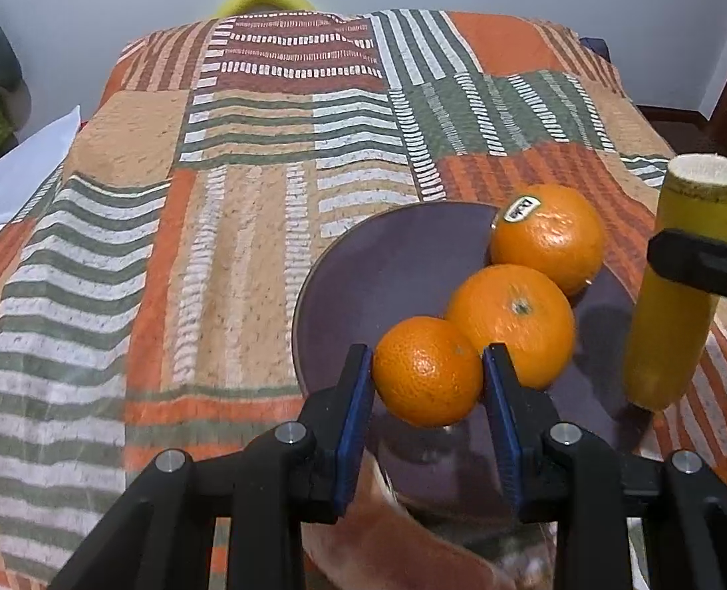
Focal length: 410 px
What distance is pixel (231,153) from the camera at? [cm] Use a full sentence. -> Pixel (231,153) appears at a camera distance of 30.9 centimetres.
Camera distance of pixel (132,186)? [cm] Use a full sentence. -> Pixel (132,186) has a depth from the camera of 28.5 centimetres.
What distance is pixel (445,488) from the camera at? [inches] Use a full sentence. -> The distance from the camera to pixel (445,488) is 6.1 inches.
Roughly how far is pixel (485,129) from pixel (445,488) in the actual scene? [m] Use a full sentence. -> Measured point to point, pixel (485,129) and pixel (445,488) are 0.296 metres apart.
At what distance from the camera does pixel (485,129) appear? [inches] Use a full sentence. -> Pixel (485,129) is at a depth of 13.0 inches.
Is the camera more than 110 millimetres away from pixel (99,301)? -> yes
